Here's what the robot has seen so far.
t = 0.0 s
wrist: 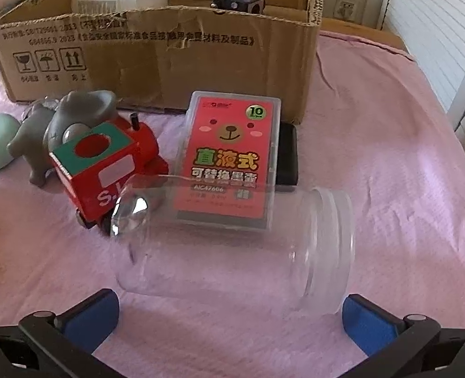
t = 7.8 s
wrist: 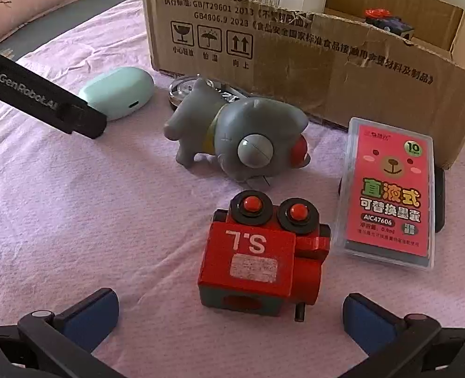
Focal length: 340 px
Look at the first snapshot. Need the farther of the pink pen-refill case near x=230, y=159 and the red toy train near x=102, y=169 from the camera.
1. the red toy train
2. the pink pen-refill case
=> 2. the pink pen-refill case
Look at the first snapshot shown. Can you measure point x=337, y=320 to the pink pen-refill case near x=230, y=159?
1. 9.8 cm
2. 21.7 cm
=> 1. 9.8 cm
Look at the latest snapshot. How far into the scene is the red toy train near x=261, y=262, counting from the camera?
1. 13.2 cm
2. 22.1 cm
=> 1. 13.2 cm
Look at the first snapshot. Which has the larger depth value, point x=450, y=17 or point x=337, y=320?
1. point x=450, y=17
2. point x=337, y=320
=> 1. point x=450, y=17
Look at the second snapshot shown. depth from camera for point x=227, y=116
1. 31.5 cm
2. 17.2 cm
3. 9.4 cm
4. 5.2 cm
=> 2. 17.2 cm
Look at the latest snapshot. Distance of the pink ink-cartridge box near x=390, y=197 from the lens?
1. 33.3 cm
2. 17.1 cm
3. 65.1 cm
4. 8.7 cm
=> 2. 17.1 cm
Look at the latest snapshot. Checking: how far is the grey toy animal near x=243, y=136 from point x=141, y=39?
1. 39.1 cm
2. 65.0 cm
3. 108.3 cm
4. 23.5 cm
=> 4. 23.5 cm
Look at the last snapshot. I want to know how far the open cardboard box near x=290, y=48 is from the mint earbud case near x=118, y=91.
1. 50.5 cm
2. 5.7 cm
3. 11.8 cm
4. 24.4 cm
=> 3. 11.8 cm
